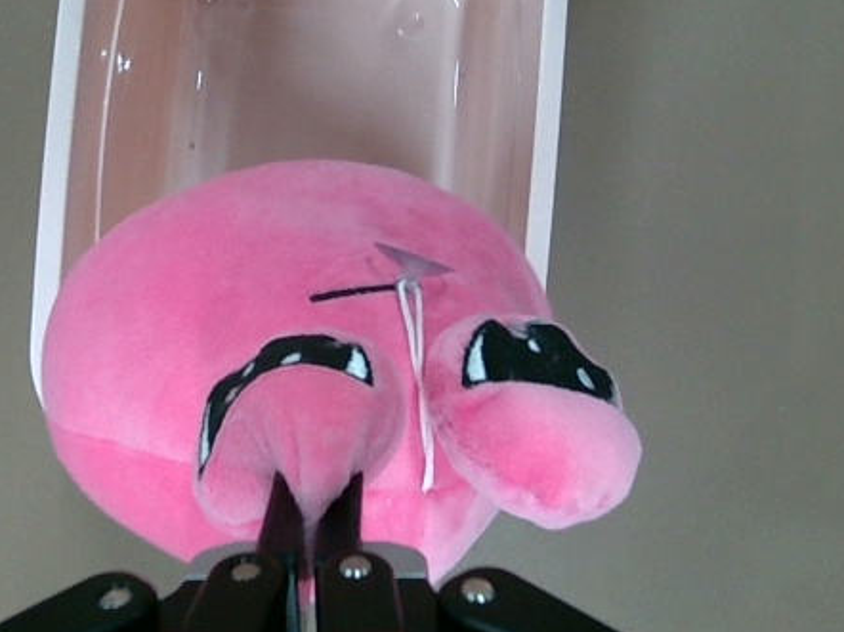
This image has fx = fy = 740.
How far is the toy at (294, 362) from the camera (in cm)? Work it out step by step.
Actual size ≈ 16.5 cm
Endpoints: (46, 343), (613, 387)
Apparent size = √((613 - 46)² + (387 - 343)²) = 569 px
Depth = focal length · actual size / apparent size = 740 · 16.5 / 569 = 21.5 cm
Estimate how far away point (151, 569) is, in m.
0.480
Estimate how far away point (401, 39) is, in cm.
48.8
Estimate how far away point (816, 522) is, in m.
0.495
